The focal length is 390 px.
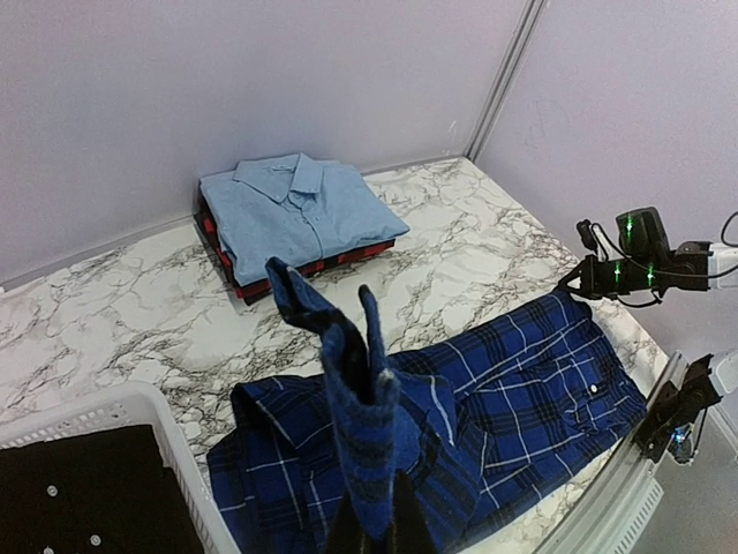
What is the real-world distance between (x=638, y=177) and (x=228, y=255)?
0.788 meters

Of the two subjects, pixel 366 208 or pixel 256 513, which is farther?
pixel 366 208

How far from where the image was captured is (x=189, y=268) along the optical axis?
55.4 cm

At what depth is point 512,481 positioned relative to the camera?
43.4 cm

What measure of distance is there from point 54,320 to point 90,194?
198 mm

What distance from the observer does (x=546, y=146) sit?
2.715ft

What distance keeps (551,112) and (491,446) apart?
0.733m

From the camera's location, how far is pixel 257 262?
50.3cm

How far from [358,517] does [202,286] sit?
0.536 metres

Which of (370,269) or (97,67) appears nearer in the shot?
(97,67)

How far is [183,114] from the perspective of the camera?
1.617ft

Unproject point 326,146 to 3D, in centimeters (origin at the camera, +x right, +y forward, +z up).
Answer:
(-9.4, 71.0, 26.5)

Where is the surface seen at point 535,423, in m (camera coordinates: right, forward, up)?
(0.227, 0.500, -0.197)

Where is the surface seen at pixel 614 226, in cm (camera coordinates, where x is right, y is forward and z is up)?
(53.2, 75.5, 12.9)

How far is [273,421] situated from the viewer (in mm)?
395

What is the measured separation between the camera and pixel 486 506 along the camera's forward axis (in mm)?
406

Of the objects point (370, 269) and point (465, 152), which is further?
point (465, 152)

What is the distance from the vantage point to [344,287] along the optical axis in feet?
1.963

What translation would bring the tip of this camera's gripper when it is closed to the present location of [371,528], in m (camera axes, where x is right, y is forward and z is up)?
(-0.002, -0.026, 0.005)

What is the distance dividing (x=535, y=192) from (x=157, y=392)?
2.953 ft

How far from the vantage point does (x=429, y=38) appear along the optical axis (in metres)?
0.638

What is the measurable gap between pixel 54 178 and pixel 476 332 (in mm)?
665

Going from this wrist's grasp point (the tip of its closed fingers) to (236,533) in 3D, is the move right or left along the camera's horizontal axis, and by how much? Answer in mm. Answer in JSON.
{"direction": "left", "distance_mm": 146}

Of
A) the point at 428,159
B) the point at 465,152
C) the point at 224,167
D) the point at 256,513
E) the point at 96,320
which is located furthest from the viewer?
the point at 465,152

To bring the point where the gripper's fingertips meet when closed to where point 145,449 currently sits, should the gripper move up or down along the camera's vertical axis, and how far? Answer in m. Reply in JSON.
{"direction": "down", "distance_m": 0.120}

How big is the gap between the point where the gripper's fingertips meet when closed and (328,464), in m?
0.340

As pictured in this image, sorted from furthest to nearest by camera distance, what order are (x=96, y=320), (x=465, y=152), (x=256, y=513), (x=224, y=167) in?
(x=465, y=152) > (x=224, y=167) > (x=96, y=320) > (x=256, y=513)
